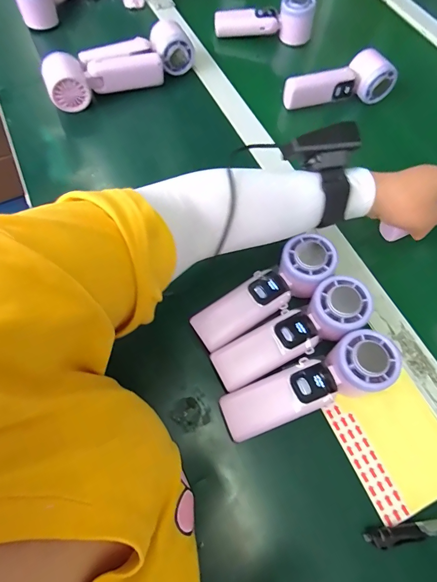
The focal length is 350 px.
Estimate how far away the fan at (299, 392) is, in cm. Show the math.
Edges: (222, 414), (398, 349)
True size: about 18.0 cm
Size in pixels = sqrt((398 - 222)^2 + (414 - 349)^2) = 188 px
Distance = focal length * true size / size in pixels = 350 * 18.0 / 188 = 33.5 cm
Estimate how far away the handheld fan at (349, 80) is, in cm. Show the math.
Edges: (285, 108), (395, 67)
True size: about 18.0 cm
Size in pixels = sqrt((395 - 285)^2 + (108 - 67)^2) = 117 px
Distance = focal length * true size / size in pixels = 350 * 18.0 / 117 = 53.8 cm
